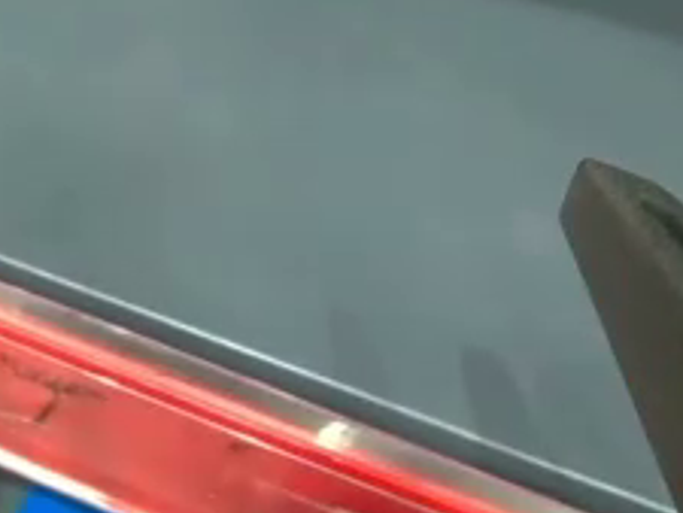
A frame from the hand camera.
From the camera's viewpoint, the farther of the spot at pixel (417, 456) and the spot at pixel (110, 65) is the spot at pixel (110, 65).
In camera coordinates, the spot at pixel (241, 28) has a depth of 28 centimetres.
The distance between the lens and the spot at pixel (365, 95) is 28 centimetres.
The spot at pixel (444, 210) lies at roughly 26 centimetres from the camera.
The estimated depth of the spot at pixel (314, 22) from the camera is 29 centimetres.
